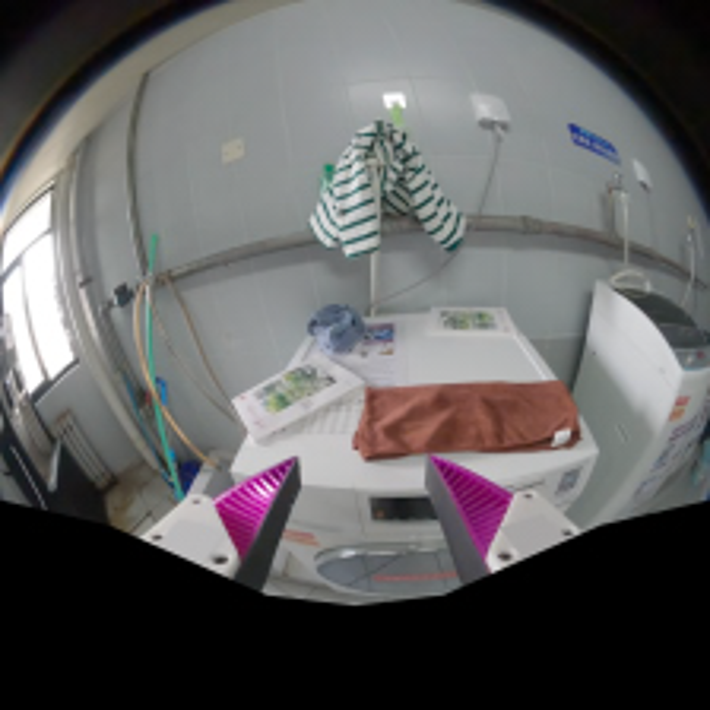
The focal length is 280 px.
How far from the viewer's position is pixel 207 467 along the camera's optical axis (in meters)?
1.16

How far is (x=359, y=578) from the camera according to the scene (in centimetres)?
43.3

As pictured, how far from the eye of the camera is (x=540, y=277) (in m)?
0.72

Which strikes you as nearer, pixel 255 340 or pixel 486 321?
pixel 486 321

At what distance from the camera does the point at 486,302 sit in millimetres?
793

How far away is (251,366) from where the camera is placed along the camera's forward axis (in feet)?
3.50

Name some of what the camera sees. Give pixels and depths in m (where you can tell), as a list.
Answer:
- white washing machine [350,477]: 0.354 m
- window [39,302]
- rust-brown towel [464,416]: 0.400 m

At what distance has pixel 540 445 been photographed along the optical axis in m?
0.31

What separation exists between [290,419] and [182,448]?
5.210 ft

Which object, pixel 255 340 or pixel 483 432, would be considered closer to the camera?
pixel 483 432

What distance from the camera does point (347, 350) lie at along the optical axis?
0.68m

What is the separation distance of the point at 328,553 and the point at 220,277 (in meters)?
0.92

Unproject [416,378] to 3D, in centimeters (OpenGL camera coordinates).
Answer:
(12.1, -4.8, -53.7)

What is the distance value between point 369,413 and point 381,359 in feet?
0.66

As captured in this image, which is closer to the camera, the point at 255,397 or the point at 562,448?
the point at 562,448

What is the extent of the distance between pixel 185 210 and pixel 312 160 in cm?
51.9

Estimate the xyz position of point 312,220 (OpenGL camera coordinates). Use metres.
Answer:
(-0.118, 0.364, -0.687)

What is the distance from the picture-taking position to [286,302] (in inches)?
35.74
